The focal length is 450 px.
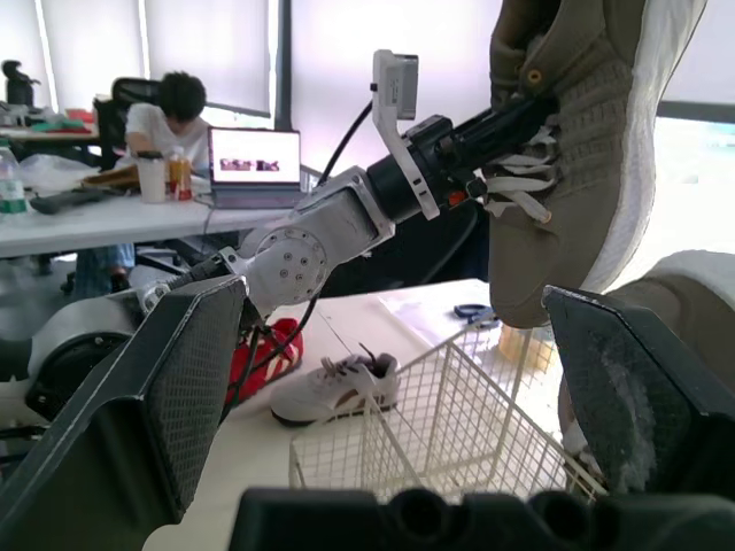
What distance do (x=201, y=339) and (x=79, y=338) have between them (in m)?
0.257

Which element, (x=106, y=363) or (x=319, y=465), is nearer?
(x=106, y=363)

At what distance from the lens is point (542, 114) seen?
278 millimetres

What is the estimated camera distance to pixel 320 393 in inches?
20.81

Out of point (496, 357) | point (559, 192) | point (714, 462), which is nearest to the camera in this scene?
point (714, 462)

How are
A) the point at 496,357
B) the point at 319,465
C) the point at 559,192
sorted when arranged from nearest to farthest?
the point at 559,192, the point at 319,465, the point at 496,357

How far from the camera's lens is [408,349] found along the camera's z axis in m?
0.699

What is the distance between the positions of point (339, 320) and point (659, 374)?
705mm

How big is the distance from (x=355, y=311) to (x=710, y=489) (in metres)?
0.737

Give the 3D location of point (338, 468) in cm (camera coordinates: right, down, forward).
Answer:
(-3.0, 20.5, 47.7)

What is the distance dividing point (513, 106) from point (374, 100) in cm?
8.8

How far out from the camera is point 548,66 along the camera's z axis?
0.836 feet

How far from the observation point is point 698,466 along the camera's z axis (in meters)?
0.062

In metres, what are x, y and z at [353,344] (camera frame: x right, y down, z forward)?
(-0.021, 0.107, 0.700)

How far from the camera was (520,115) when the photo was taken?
281 millimetres

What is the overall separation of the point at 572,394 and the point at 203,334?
74mm

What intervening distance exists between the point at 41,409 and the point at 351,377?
12.44 inches

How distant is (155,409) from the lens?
0.063 m

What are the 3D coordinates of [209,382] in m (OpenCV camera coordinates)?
(-0.029, 0.020, 0.082)

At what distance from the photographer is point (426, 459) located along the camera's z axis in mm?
460

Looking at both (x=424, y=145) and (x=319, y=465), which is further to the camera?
(x=319, y=465)

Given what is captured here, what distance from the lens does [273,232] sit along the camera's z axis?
0.304m

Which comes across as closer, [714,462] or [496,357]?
[714,462]
